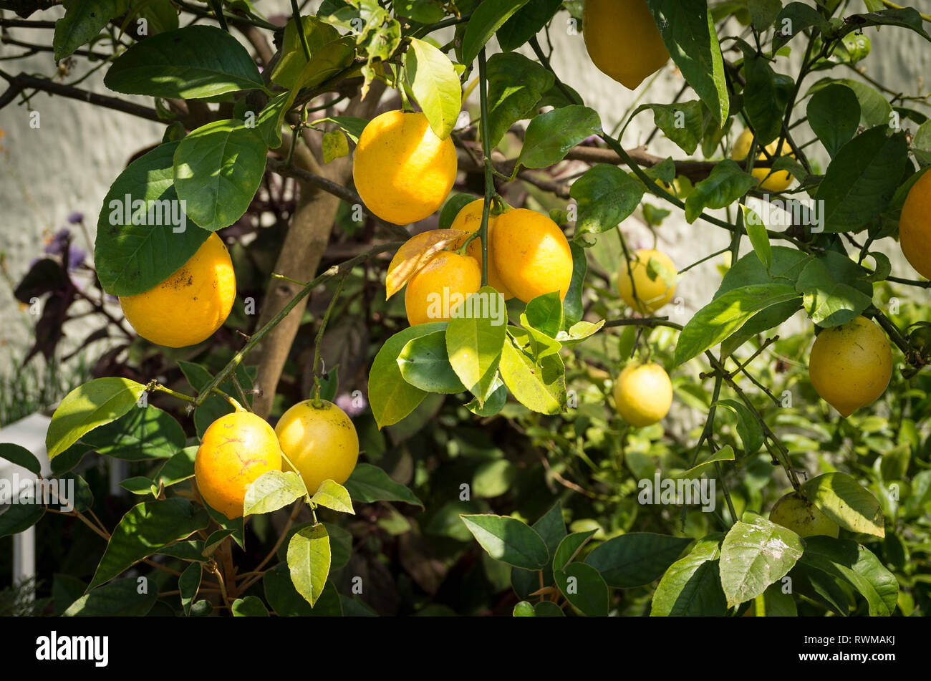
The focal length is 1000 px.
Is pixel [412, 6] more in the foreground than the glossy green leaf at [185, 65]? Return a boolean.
True
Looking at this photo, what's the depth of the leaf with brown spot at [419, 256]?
About 554 millimetres.
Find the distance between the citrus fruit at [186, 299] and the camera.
About 587 millimetres.
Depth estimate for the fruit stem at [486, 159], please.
About 528 millimetres.
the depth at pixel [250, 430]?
About 590 millimetres.
